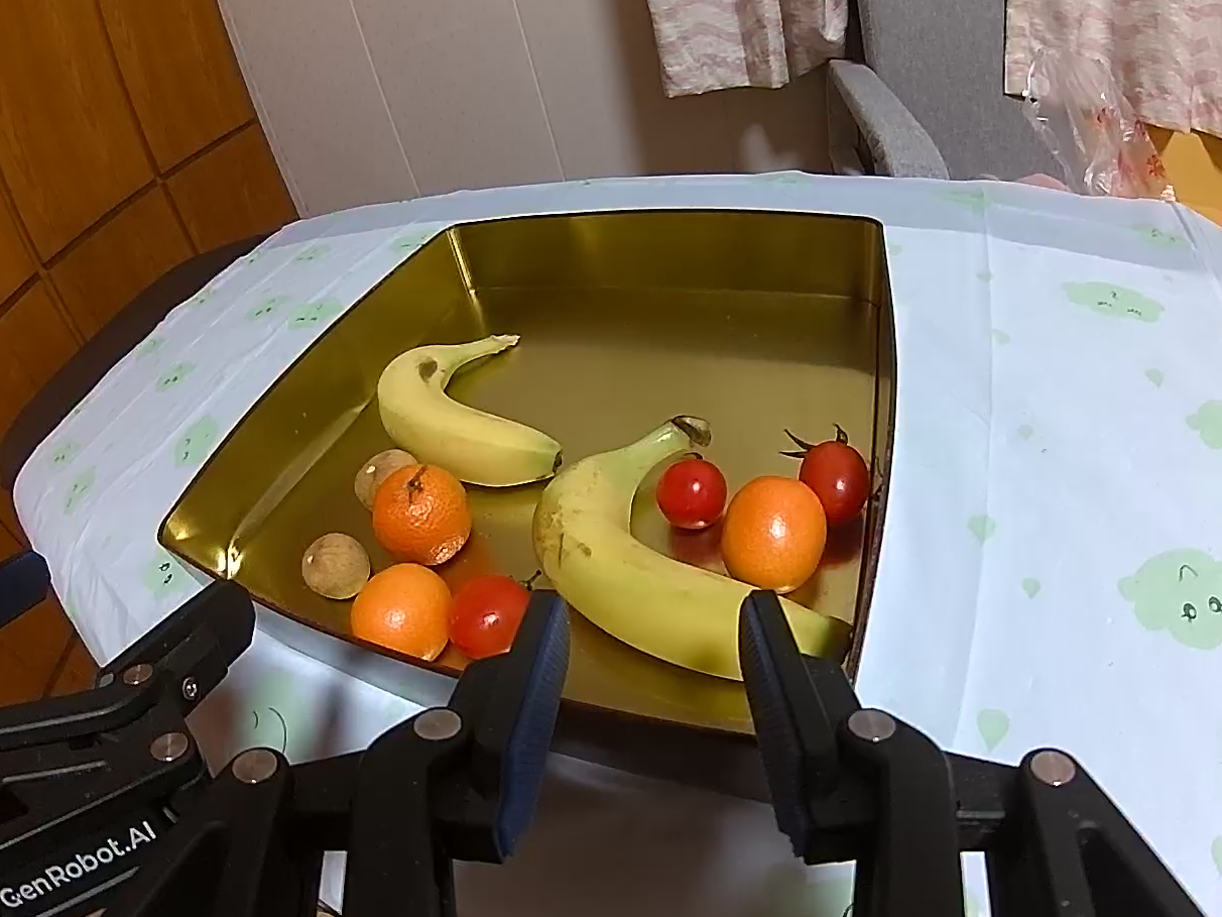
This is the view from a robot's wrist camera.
The small red tomato at (x=691, y=494) narrower than 5 centimeters?
A) No
B) Yes
B)
Choose farther or closer: relative to the camera, which way must the plastic bag at (x=1088, y=125) move to reach the orange at (x=774, y=531)?
A) farther
B) closer
B)
If the small red tomato at (x=691, y=494) were picked up and set down at the plastic bag at (x=1088, y=125), which way would it have moved across the image: left or right?
A) right
B) left
A)
To reach the plastic bag at (x=1088, y=125), which way would the orange at (x=774, y=531) need to slide across the image, right or left?
A) right
B) left
A)
which way does the plastic bag at (x=1088, y=125) move in the image to get to the small red tomato at (x=691, y=494), up or down?
A) down
B) up
A)
Assuming the plastic bag at (x=1088, y=125) stays put, should the orange at (x=774, y=531) be carried down or up in the picture to reach it?
A) up
B) down
A)
